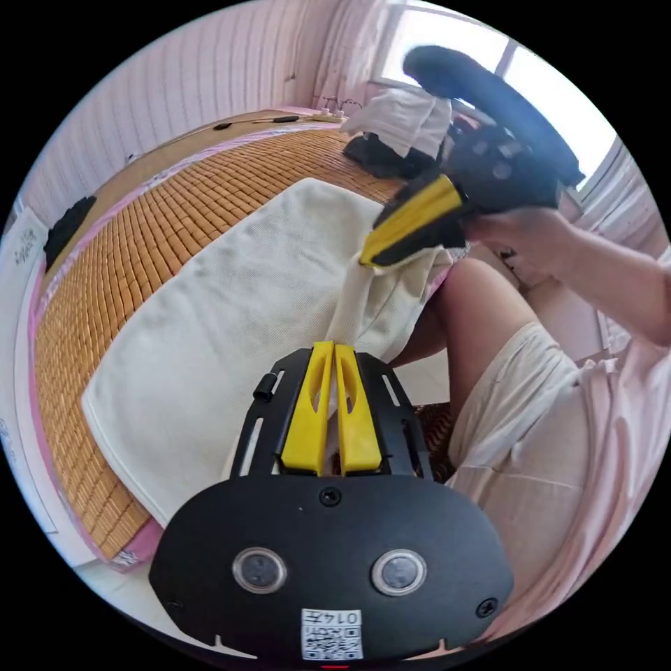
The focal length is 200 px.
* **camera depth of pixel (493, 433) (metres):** 0.224
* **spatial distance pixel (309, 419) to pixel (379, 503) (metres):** 0.042
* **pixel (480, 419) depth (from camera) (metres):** 0.267
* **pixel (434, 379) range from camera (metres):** 1.032
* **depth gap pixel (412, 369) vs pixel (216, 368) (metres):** 0.808
